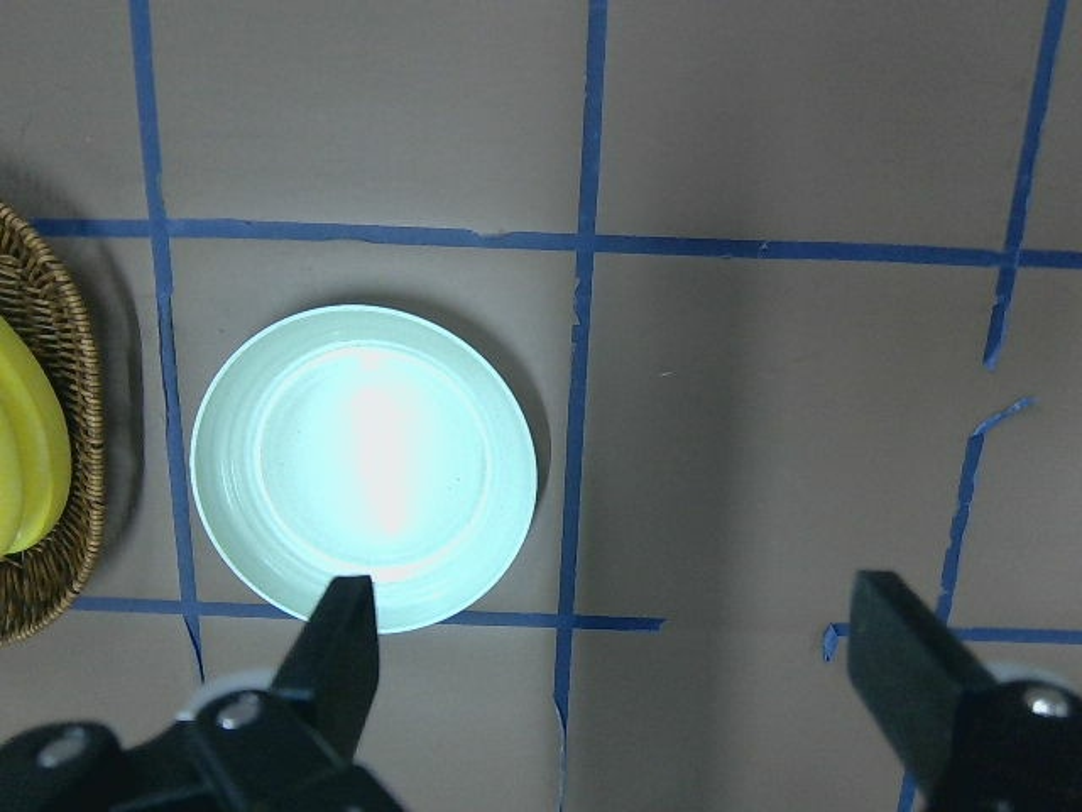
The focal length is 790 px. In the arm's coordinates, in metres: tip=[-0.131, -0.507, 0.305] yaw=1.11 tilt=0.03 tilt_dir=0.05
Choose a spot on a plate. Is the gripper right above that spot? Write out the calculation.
Plate: at (362, 444)
Where the gripper would land: (577, 345)
Gap right in the image ≈ -0.127 m
Gap up in the image ≈ -0.056 m
Image right, in the arm's axes = (cos(yaw), sin(yaw)) = (cos(1.11), sin(1.11)) = (0.445, 0.896)
Image up, in the arm's axes = (-sin(yaw), cos(yaw)) = (-0.896, 0.445)
Move = gap right × image right + gap up × image up = -0.127 × (0.445, 0.896) + (-0.056) × (-0.896, 0.445) = (-0.006, -0.139) m
Target = tip + move = (-0.131, -0.507) + (-0.006, -0.139) = (-0.137, -0.646) m
Distance to move = √((-0.006)² + (-0.139)²) = 0.139 m
Lined up (within 0.02 m)? 0.139 ≥ 0.02, so no
